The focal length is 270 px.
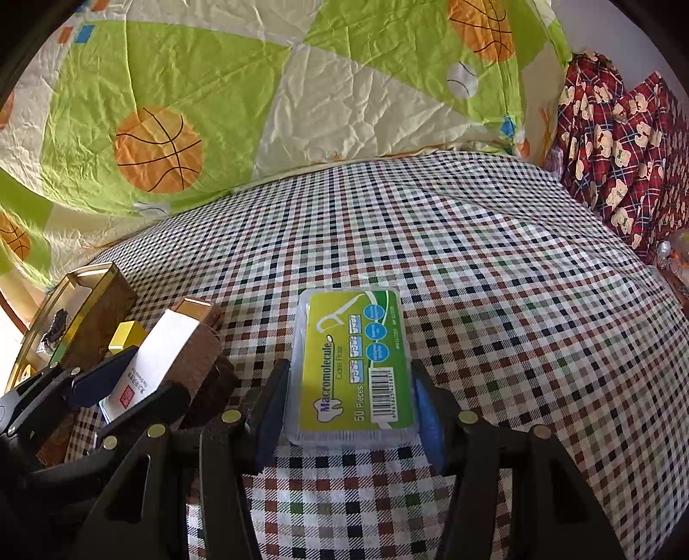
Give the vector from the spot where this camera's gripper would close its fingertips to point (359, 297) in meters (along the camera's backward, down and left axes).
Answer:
(-0.002, -0.036, -0.005)

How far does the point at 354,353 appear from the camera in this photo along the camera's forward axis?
0.359 feet

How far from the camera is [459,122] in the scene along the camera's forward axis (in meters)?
0.338

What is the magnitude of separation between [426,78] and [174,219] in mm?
472

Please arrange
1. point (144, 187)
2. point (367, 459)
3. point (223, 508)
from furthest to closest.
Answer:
point (144, 187), point (367, 459), point (223, 508)

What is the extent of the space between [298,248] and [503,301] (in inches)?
7.06

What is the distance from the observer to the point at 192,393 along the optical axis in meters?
0.109

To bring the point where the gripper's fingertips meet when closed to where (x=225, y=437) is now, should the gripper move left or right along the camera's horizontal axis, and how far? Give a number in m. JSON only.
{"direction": "left", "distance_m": 0.038}

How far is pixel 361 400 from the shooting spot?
0.095 meters

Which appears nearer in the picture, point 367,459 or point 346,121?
point 367,459

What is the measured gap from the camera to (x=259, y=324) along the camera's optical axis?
0.183m

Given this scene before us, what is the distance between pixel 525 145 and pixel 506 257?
0.353m

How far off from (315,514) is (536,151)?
63.5cm

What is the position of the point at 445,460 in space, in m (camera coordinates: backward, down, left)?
(-0.063, 0.048, -0.029)

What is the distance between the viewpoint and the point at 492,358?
0.137m

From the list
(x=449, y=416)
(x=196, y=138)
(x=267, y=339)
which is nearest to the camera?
(x=449, y=416)

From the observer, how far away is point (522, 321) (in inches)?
5.89

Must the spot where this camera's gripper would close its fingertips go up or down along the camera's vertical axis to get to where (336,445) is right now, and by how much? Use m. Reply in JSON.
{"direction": "down", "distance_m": 0.018}

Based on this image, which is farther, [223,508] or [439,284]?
[439,284]

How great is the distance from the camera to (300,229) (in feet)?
0.871

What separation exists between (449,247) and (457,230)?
31mm

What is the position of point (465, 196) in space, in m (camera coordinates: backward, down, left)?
(-0.273, -0.117, -0.138)

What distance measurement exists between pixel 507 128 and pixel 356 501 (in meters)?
0.538

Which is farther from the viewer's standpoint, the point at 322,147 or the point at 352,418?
the point at 322,147

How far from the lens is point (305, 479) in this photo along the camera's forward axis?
106mm

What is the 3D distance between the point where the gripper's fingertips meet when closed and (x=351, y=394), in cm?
3.2

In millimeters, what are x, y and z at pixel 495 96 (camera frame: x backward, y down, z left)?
(-298, -339, -251)
